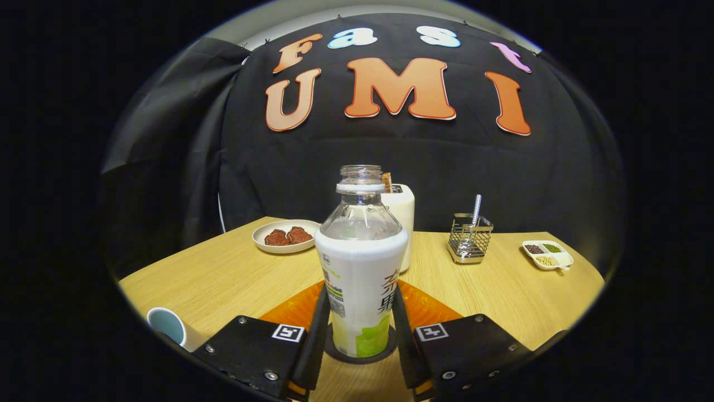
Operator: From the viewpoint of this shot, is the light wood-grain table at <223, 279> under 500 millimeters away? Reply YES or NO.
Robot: YES
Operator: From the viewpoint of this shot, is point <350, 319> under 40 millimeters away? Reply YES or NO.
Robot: NO
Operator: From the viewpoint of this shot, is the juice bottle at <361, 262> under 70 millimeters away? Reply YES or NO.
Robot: NO
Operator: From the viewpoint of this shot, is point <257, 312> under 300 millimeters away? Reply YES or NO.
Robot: YES
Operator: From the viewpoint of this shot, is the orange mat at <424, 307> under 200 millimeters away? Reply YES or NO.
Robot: YES
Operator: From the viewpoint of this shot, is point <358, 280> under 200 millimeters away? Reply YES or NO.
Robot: YES
